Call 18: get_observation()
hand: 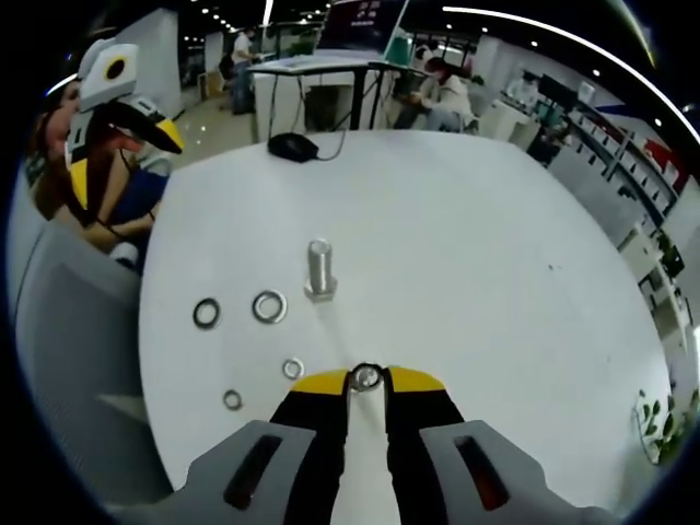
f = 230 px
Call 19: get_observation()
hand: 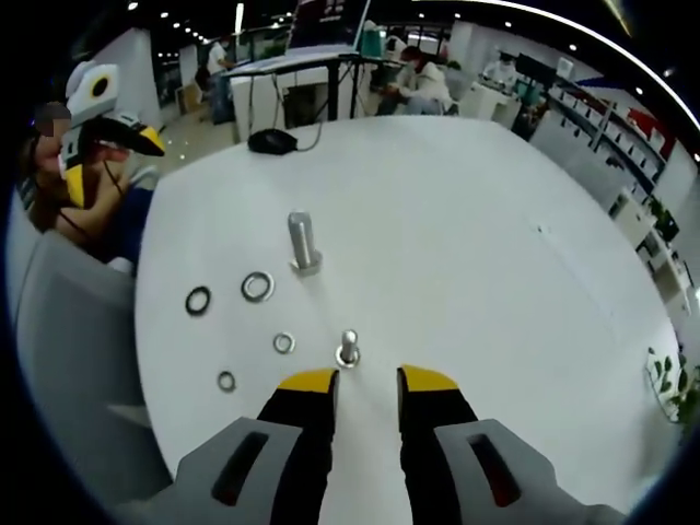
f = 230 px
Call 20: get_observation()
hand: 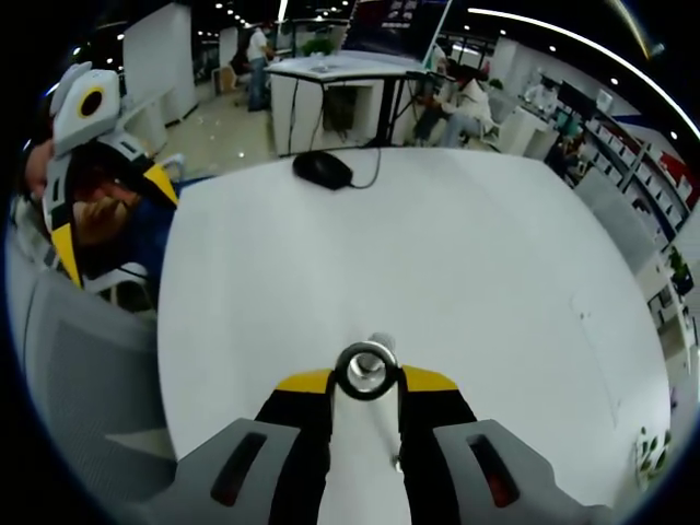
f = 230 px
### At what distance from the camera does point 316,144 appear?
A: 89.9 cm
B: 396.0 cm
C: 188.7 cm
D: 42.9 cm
C: 188.7 cm

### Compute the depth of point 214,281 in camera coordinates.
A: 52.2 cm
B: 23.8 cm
B: 23.8 cm

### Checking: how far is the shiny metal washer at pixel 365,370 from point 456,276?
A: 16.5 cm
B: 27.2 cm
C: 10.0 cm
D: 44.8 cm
A: 16.5 cm

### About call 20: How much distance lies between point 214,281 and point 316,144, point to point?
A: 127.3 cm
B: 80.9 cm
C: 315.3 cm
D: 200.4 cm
D: 200.4 cm

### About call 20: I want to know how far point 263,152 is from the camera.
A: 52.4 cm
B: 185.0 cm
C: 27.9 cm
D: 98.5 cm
B: 185.0 cm

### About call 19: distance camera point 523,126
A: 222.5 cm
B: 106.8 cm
A: 222.5 cm

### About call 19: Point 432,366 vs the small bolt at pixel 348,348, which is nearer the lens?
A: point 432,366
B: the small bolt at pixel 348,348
B: the small bolt at pixel 348,348

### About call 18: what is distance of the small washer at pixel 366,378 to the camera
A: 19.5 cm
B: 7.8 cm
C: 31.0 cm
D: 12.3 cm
D: 12.3 cm

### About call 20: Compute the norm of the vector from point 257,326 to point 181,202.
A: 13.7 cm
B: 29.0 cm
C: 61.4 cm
B: 29.0 cm

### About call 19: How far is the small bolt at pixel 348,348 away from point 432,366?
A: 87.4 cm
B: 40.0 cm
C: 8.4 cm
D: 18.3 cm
C: 8.4 cm

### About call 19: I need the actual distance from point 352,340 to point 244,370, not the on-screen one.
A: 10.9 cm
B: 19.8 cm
A: 10.9 cm

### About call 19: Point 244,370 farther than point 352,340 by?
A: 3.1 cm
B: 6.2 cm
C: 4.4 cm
A: 3.1 cm

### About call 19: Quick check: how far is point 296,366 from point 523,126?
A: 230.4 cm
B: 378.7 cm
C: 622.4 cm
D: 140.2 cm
B: 378.7 cm

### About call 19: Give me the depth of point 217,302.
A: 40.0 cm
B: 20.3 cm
B: 20.3 cm

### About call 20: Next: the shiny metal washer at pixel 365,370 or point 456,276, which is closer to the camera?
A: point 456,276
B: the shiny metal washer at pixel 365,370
B: the shiny metal washer at pixel 365,370

